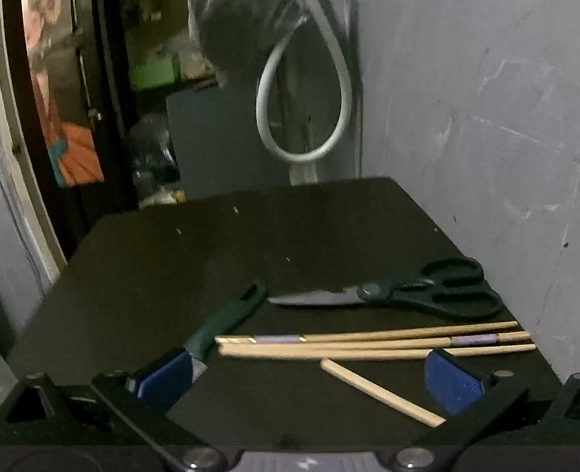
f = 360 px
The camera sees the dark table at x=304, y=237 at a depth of 414 millimetres.
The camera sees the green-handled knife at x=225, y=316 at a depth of 300 millimetres.
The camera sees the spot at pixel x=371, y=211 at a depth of 456 millimetres.
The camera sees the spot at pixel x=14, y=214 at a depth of 781 millimetres.
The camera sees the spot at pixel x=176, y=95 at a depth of 1061 millimetres.
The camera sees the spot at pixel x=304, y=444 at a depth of 194 millimetres.
